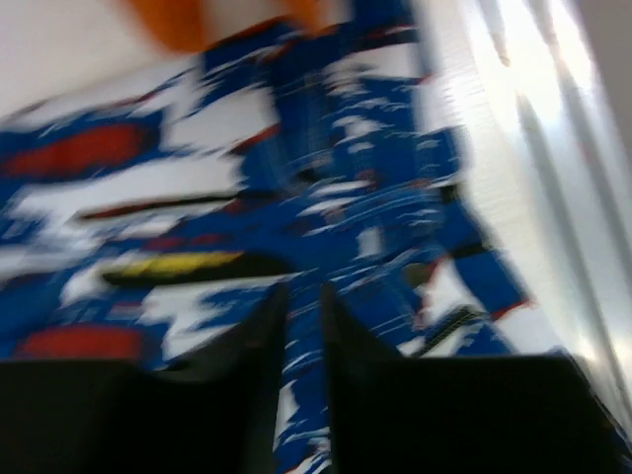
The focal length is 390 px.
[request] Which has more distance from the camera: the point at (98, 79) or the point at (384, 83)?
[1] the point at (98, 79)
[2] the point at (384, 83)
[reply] [1] the point at (98, 79)
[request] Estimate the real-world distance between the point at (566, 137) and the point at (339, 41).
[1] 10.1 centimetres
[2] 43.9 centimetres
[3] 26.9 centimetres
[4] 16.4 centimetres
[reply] [4] 16.4 centimetres
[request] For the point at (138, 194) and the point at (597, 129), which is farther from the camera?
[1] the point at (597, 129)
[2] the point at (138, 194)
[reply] [2] the point at (138, 194)
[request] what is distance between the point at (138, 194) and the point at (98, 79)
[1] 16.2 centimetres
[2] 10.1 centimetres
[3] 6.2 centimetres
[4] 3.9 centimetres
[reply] [2] 10.1 centimetres
